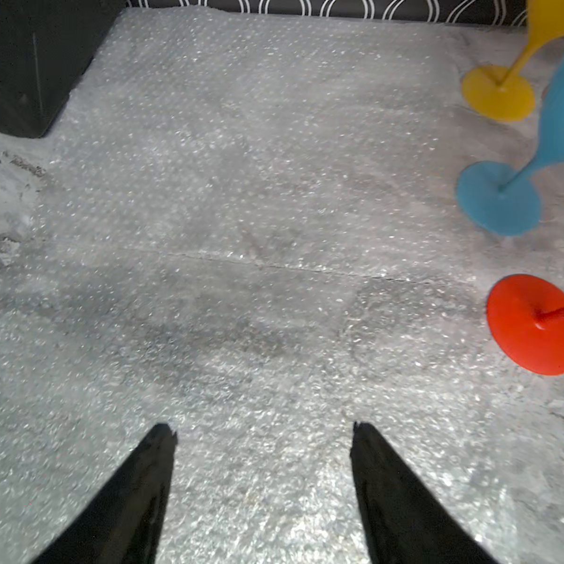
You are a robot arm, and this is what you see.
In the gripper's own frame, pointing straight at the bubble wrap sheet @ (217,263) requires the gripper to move down.
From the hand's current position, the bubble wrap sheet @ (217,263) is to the left.
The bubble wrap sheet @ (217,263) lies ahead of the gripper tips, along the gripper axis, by 19 cm.
